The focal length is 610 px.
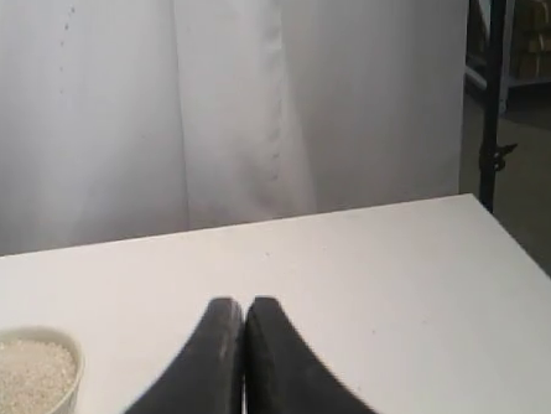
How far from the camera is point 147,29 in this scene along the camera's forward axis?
796mm

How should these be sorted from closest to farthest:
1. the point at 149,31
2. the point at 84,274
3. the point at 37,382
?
the point at 37,382 → the point at 84,274 → the point at 149,31

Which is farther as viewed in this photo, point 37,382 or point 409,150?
point 409,150

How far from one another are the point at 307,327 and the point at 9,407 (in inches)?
9.97

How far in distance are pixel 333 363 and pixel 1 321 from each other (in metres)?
0.331

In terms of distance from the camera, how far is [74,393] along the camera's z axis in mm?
440

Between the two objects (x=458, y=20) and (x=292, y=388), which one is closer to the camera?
(x=292, y=388)

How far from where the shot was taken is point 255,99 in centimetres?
82.1

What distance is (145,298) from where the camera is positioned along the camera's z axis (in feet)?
2.008

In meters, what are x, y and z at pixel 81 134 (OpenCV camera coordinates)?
(-0.275, -0.103, 0.848)

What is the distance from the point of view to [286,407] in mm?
78

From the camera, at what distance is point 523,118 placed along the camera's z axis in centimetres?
271.9

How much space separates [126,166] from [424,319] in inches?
19.55

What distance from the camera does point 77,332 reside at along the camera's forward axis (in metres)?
0.569

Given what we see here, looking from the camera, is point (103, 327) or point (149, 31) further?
point (149, 31)

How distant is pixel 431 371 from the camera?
493 mm

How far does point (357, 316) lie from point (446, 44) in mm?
469

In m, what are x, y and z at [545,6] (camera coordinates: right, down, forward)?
(1.078, -0.803, 2.552)

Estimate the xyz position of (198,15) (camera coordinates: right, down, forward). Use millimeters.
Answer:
(-98, -244, 776)

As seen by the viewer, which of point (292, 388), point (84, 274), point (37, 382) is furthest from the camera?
point (84, 274)

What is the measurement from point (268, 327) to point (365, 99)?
0.796 metres

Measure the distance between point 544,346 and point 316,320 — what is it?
185 millimetres

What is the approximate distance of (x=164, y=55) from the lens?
2.666 ft
